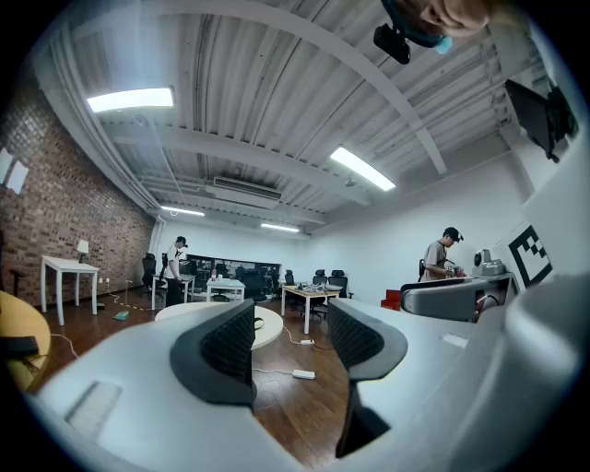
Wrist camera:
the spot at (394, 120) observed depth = 128 cm.
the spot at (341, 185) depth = 260 cm.
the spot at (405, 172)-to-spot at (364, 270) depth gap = 85 cm.
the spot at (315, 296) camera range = 235 cm.
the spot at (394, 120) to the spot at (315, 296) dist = 297 cm.
